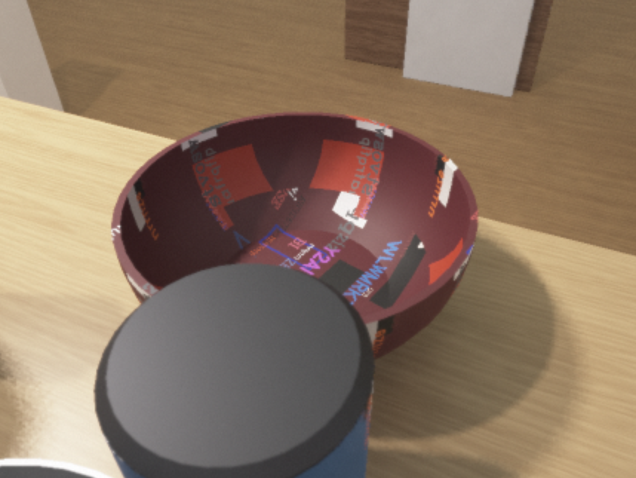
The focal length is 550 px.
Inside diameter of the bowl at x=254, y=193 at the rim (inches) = 6.7
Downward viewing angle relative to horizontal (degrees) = 41
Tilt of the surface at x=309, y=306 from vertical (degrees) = 90
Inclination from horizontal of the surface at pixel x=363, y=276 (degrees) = 0
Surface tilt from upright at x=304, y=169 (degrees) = 29
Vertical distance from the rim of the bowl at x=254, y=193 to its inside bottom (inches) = 2.5
